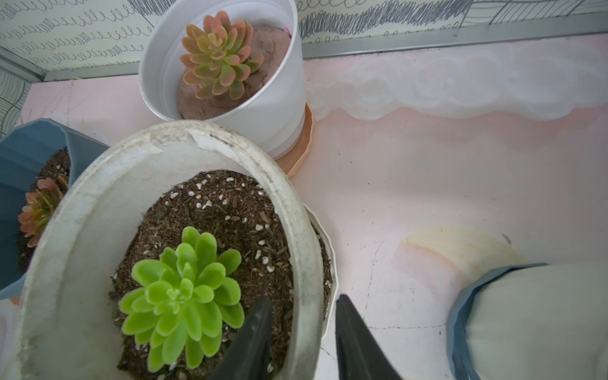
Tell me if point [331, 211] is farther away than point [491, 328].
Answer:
Yes.
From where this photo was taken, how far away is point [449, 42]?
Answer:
9.9 inches.
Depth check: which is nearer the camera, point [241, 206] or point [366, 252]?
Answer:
Point [241, 206].
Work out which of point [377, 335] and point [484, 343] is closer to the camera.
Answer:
Point [484, 343].
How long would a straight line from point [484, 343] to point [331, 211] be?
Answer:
5.7 inches.
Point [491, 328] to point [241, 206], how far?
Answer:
7.0 inches.
